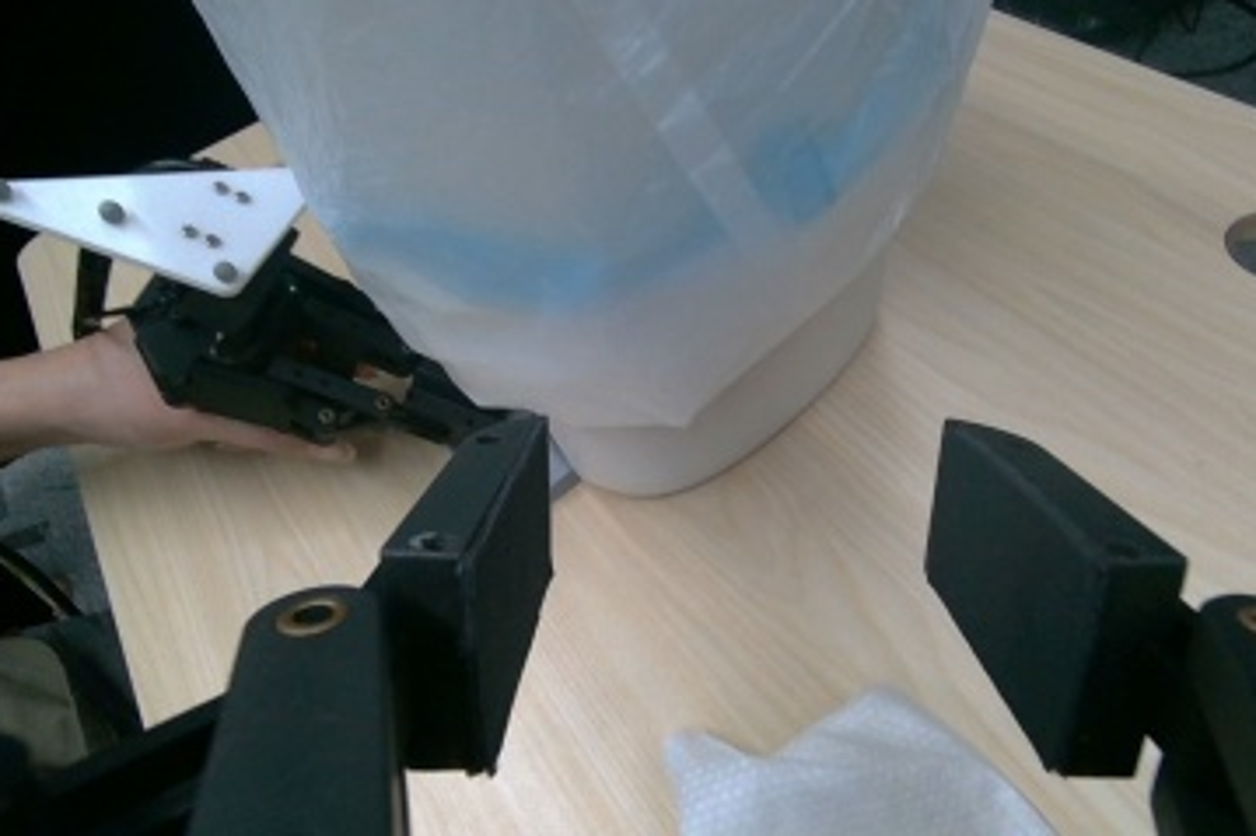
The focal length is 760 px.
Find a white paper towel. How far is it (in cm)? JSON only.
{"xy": [876, 774], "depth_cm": 22.6}
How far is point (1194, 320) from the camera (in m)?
0.332
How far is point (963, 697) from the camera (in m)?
0.260
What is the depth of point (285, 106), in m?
0.180
